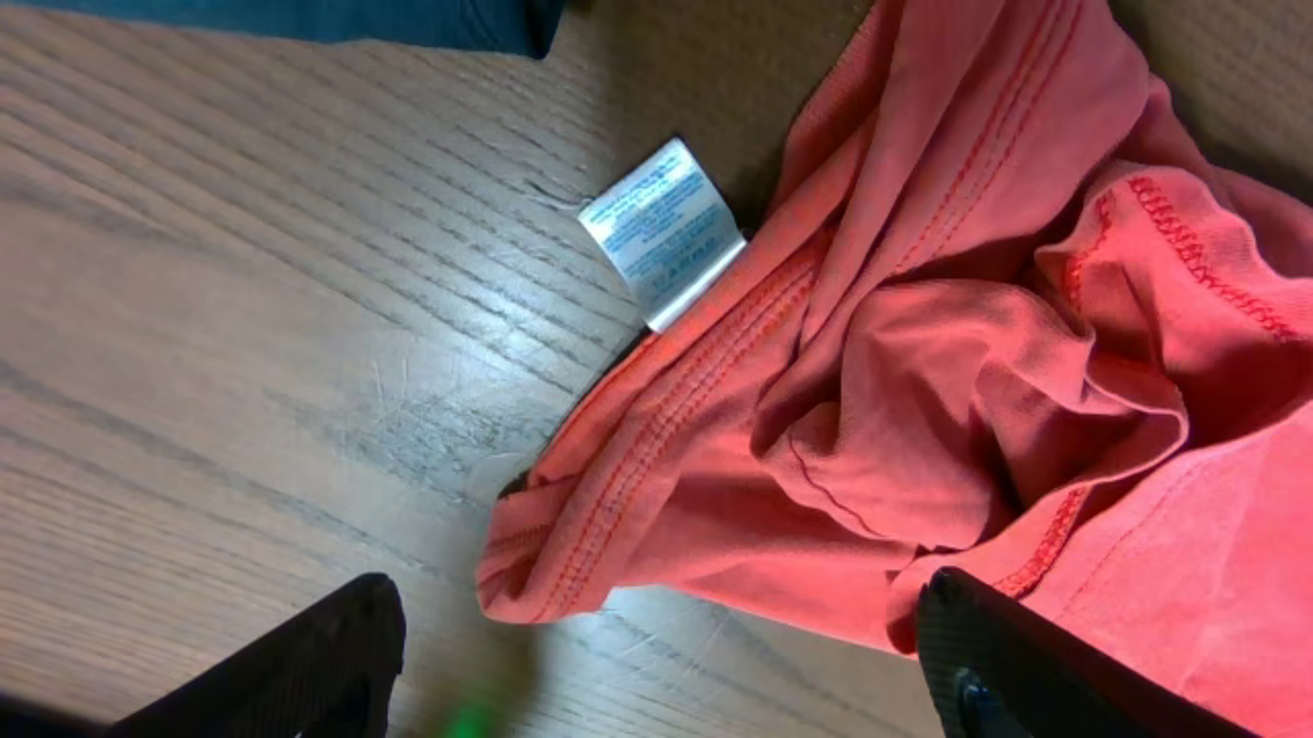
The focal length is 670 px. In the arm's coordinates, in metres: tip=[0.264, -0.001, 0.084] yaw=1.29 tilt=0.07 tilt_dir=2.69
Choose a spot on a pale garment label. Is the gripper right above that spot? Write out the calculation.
Pale garment label: at (663, 226)
Where the gripper would land: (655, 386)
Offset right in the picture ≈ 0.002 m
Offset up in the picture ≈ 0.037 m
Picture right, in the arm's axes = (cos(yaw), sin(yaw)) = (cos(1.29), sin(1.29)) = (0.277, 0.961)
Picture up, in the arm's axes = (-sin(yaw), cos(yaw)) = (-0.961, 0.277)
Move = offset right × picture right + offset up × picture up = 0.002 × (0.277, 0.961) + 0.037 × (-0.961, 0.277) = (-0.035, 0.012) m
Target = tip + move = (0.264, -0.001) + (-0.035, 0.012) = (0.229, 0.011) m
Length of the move = √((-0.035)² + 0.012²) = 0.037 m
Lined up (within 0.02 m)? 0.037 ≥ 0.02, so no
